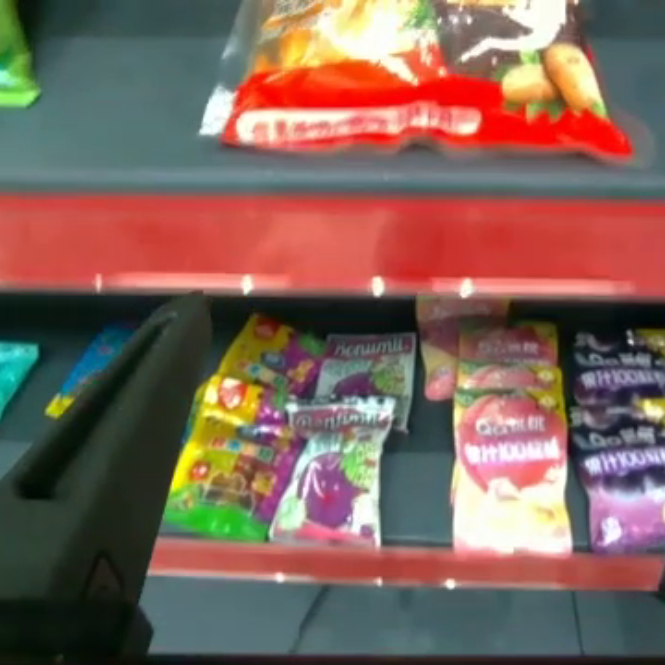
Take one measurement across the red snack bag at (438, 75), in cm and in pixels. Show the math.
True span ~ 14.8 cm
Opposite edges: (246, 70), (597, 80)
Span in the image = sqrt((597 - 246)**2 + (80 - 70)**2) = 351 px
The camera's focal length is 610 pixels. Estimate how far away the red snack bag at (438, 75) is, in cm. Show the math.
Distance from the camera = focal length * true span / span in the image = 610 * 14.8 / 351 = 25.7 cm
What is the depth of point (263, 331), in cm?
71.0
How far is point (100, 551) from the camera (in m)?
0.080
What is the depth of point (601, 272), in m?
0.249
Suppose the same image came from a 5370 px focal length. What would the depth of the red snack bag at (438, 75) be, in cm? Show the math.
Distance from the camera = focal length * true span / span in the image = 5370 * 14.8 / 351 = 226.4 cm
